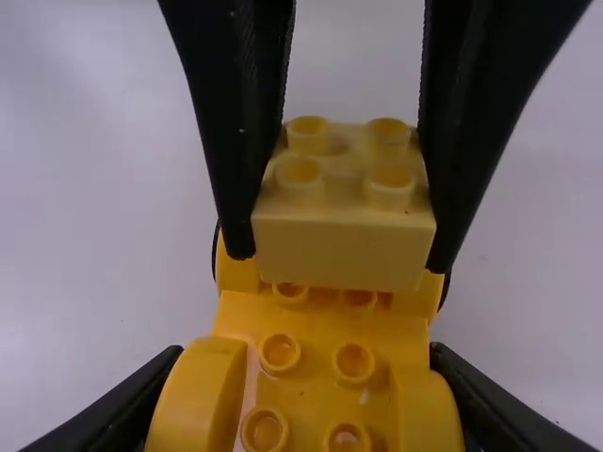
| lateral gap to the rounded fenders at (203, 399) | left: 1.9 centimeters |
